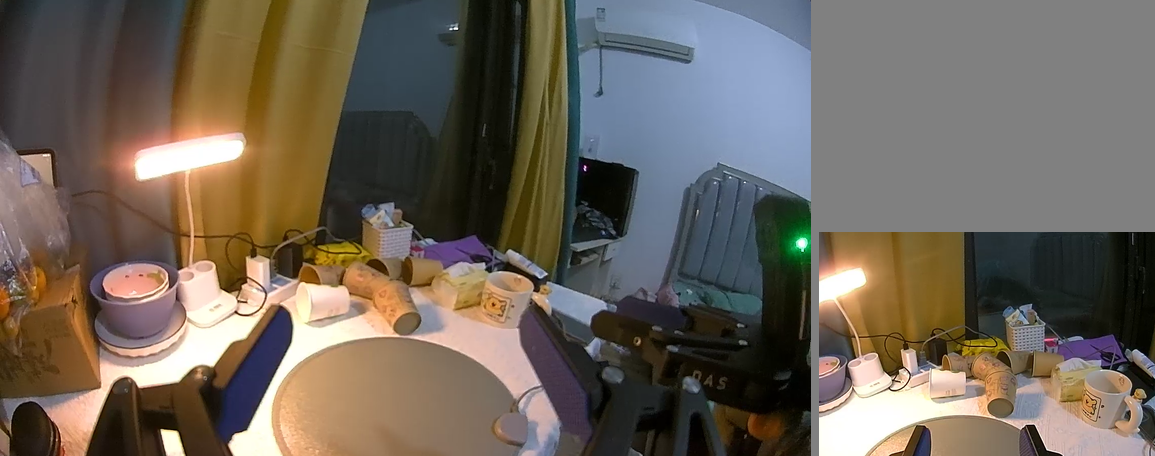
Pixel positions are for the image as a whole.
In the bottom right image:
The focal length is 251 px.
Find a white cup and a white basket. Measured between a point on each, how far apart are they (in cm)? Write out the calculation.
White cup: pixel (948, 383), depth ≈ 56.1 cm
White basket: pixel (1025, 335), depth ≈ 68.7 cm
Gap across the image ≈ 23.6 cm
Depth gap = 68.7 - 56.1 = 12.6 cm
Straight-line distance = √(gap across the image² + depth gap²) = √(23.6² + 12.6²) = 26.8 cm
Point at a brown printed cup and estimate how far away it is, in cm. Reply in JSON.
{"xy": [1001, 393], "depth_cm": 48.8}
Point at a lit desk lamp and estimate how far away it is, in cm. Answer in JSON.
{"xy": [832, 294], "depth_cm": 43.4}
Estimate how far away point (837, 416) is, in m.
0.514
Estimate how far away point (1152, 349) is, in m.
0.987
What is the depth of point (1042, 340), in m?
0.697
